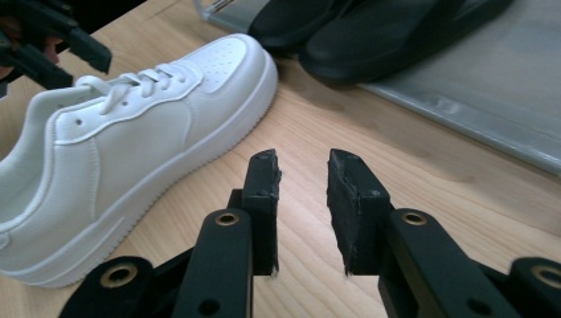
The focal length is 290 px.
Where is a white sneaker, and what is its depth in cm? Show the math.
Position in the image: (119, 134)
Opposite edges: (70, 89), (161, 194)
Size in the image = √((161 - 70)² + (194 - 89)²) = 139 px
Real size ≈ 10.3 cm
Distance = focal length · real size / size in the image = 290 · 10.3 / 139 = 21.5 cm
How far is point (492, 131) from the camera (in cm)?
21.1
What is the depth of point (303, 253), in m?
0.199
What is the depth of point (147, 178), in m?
0.227
